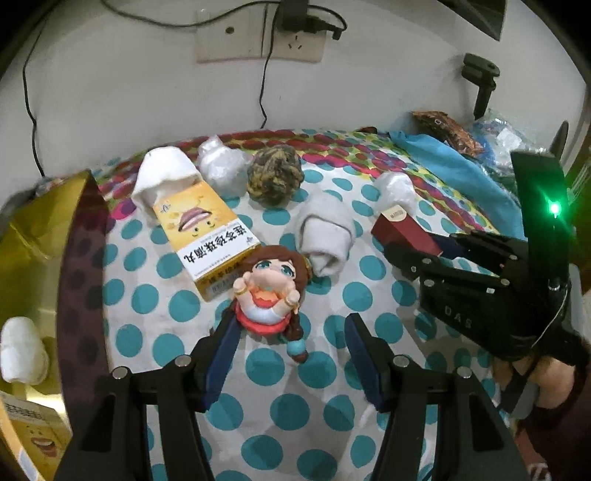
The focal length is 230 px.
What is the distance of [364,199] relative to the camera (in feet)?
0.765

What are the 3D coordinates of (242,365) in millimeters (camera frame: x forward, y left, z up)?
(128, 31, -69)

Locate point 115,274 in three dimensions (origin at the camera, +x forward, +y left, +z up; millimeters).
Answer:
(149, 149, -16)

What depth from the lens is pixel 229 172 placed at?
186 mm

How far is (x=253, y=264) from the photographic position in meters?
0.136

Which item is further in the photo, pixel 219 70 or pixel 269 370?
pixel 219 70

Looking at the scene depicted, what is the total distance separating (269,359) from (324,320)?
46 millimetres

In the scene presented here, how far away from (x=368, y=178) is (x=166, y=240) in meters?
0.236

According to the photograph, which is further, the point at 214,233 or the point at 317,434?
the point at 214,233

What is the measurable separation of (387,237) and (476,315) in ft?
0.365

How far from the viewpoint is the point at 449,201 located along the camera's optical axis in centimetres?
26.8

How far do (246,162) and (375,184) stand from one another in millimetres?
149

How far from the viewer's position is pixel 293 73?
0.246m

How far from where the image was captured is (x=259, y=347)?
0.136m

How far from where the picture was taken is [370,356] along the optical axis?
0.257 ft

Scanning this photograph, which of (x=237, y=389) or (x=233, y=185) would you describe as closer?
(x=237, y=389)

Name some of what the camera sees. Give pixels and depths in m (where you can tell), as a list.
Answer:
- yellow medicine box (207, 244): 0.141 m
- grey-white sock roll (326, 236): 0.149 m
- gold-lined box (40, 236)
- doll figurine (271, 291): 0.117 m

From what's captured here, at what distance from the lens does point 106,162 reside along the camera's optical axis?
0.785 ft
